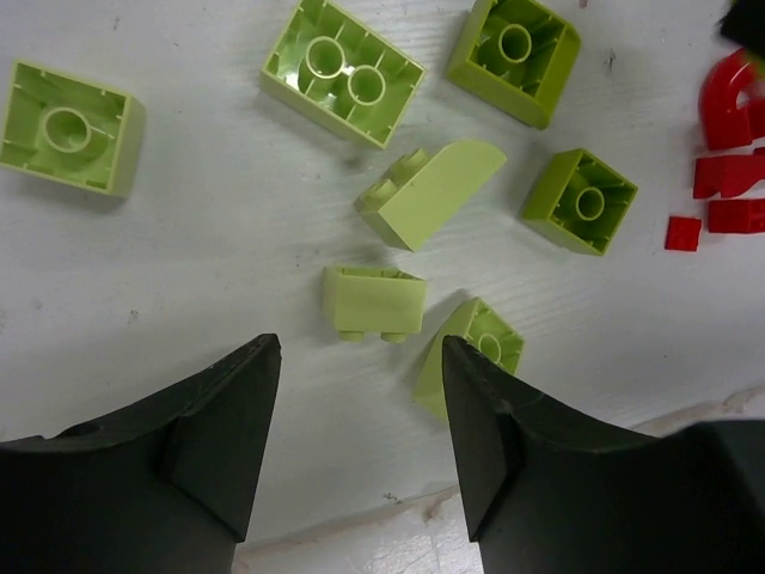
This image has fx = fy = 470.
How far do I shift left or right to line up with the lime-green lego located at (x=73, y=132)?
left 0.091 m
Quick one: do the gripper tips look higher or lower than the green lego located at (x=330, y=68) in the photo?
lower
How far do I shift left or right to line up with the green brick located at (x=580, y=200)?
right 0.087 m
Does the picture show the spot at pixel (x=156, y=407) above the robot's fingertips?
no
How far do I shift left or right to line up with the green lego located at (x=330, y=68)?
left 0.013 m
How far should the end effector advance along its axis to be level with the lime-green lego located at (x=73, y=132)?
0.048 m
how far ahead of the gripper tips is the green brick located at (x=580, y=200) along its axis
0.070 m
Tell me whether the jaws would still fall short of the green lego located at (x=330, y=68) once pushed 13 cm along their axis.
no
